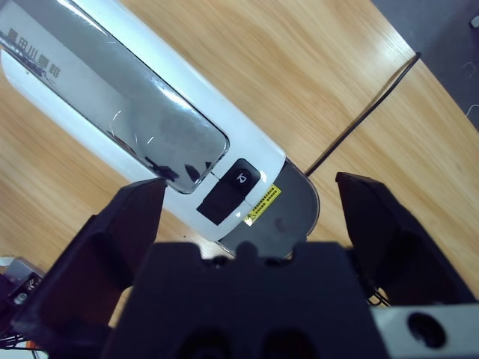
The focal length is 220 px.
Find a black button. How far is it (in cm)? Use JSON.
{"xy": [242, 177], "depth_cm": 15.1}
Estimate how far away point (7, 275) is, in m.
0.34
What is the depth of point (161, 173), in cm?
14.9
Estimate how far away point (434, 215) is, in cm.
41.5
